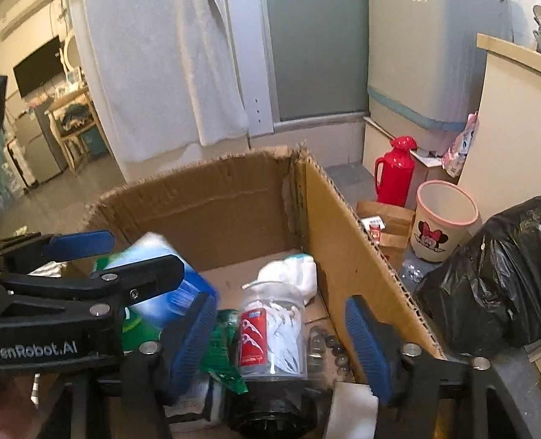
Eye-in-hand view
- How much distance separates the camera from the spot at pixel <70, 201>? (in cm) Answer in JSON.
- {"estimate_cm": 155.0}
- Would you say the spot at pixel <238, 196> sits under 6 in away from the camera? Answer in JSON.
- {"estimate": false}
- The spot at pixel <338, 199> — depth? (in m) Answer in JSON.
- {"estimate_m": 0.177}
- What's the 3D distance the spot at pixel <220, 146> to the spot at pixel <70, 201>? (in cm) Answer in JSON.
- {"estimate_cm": 141.5}
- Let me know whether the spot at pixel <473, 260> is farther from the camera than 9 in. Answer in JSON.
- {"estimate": true}
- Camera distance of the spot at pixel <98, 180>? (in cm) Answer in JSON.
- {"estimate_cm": 168.3}
